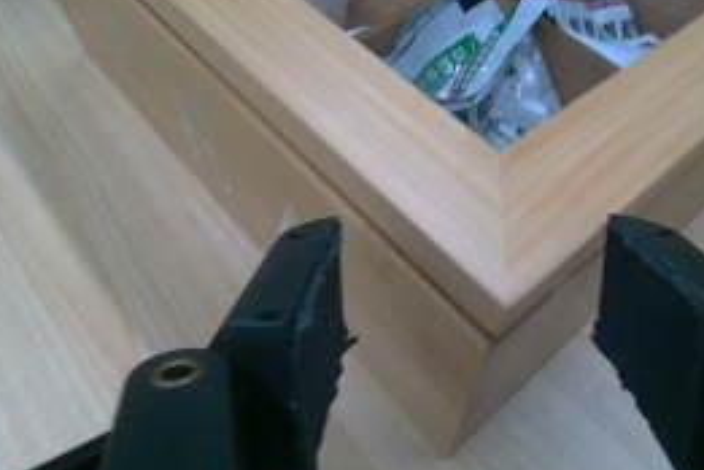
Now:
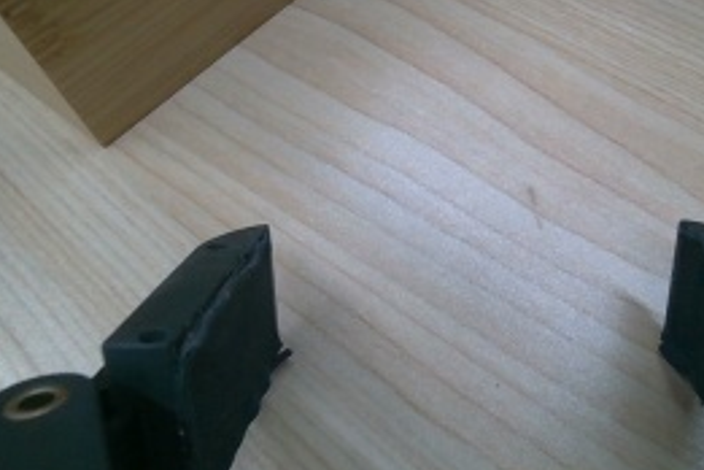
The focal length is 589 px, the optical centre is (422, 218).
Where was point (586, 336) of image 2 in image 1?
out of view
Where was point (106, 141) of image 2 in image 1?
[449, 454]
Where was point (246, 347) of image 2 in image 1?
on the gripper
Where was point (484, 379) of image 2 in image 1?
out of view
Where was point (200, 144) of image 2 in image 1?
[519, 469]
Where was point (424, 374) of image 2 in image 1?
out of view
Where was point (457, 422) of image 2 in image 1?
out of view
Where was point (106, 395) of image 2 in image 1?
on the gripper
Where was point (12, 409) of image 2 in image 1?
on the gripper
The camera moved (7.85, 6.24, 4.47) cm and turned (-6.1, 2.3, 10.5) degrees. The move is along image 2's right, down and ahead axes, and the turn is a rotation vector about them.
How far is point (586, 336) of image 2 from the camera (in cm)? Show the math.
Match in image 1: out of view, so can't triangulate
Depth ≈ 10.4 cm
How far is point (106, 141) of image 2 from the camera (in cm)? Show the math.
Match in image 1: (449, 454)
Lens distortion: small
Corrected for the turn = (449, 454) rotated by (6.1, -2.3, -10.5) degrees = (460, 378)
Shift in x = 460 - 106 = 354 px
Pixels from centre = 460 - 422 = 38 px
Depth = (focal length * move right - pixels from centre * move ahead) / shift = (589 * 7.85 - 38 * 4.47) / 354 = (4623.65 - 169.86) / 354 = 4453.79 / 354 = 12.6 cm
